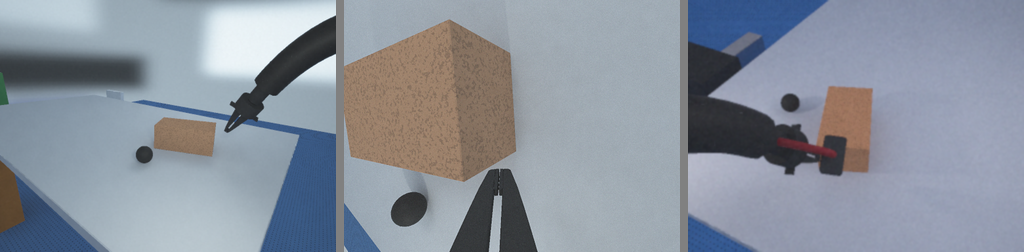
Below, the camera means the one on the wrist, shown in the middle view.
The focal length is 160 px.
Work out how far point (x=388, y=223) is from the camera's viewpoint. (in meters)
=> 0.420 metres
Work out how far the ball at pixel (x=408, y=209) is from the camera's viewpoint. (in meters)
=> 0.282 metres
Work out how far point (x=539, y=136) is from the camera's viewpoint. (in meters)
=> 0.196 metres
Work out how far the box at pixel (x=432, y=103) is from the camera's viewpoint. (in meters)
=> 0.137 metres
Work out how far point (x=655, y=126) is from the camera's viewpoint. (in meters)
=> 0.143 metres
